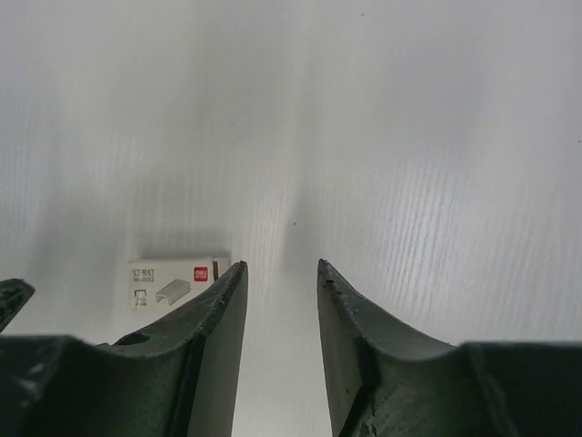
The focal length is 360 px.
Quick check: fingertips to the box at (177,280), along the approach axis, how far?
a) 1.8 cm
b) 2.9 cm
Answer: b
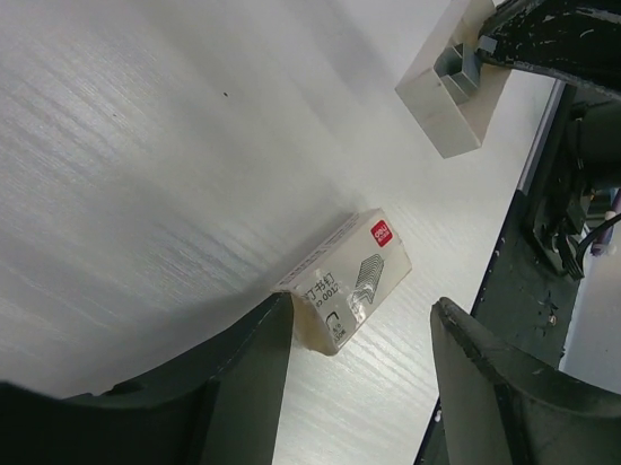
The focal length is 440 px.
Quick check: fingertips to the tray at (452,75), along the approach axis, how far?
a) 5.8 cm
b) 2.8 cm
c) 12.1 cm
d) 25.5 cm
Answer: a
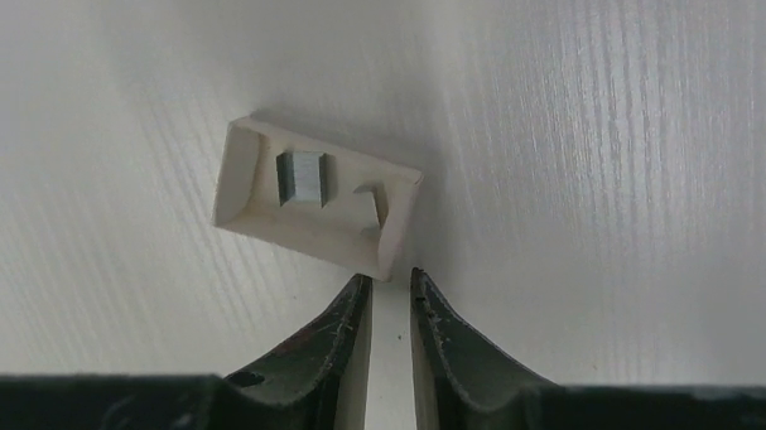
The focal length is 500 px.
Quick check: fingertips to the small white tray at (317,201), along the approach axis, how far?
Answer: 1.5 cm
